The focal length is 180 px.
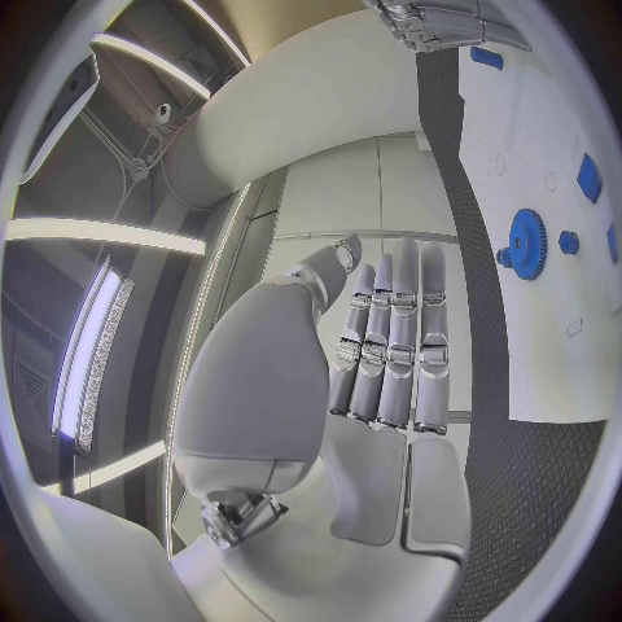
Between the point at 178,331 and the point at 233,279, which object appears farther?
the point at 233,279

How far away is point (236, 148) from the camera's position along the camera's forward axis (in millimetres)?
1208

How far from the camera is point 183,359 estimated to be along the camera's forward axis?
1140mm

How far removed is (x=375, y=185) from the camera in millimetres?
1178

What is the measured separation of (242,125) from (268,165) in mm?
419

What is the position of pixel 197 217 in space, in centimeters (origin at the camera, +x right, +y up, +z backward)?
(-131.0, 86.1, -163.2)

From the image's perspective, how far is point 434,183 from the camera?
39.82 inches

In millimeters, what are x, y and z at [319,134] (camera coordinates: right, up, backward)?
(45, 1182, -1182)

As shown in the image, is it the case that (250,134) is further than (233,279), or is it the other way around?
(233,279)

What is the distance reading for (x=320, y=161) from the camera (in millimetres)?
1466

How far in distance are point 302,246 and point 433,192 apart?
3.400ft

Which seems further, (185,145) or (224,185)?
(224,185)

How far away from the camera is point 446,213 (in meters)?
0.94

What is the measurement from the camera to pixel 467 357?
2.390 feet

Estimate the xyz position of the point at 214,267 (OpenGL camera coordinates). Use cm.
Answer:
(-101.3, 36.6, -161.4)

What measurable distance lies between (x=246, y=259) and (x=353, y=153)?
1.38 meters

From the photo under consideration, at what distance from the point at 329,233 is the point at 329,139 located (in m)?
0.73

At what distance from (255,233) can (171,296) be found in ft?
3.44

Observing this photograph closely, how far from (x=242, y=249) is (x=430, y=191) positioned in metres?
1.90

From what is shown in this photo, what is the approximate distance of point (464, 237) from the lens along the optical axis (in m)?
0.28

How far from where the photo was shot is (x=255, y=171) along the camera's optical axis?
1470 mm
